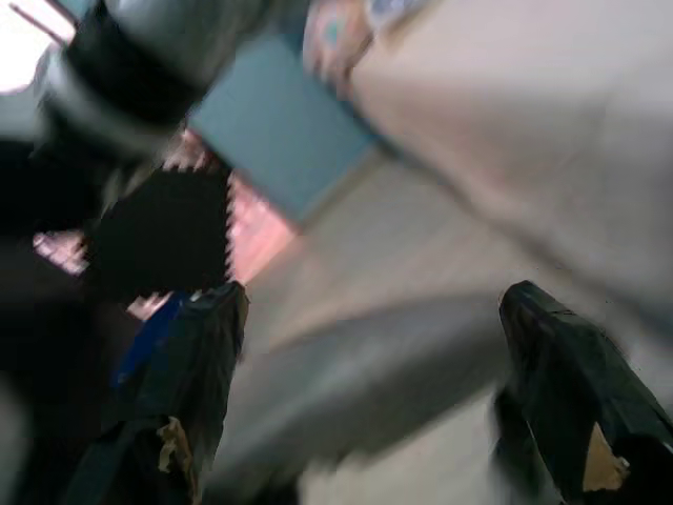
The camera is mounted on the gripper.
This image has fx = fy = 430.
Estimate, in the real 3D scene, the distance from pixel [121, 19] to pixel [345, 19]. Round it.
0.99 m

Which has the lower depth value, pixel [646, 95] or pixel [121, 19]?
pixel [121, 19]

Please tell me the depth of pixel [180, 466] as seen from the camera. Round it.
0.07 m

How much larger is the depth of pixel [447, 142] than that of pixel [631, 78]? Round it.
0.47 m

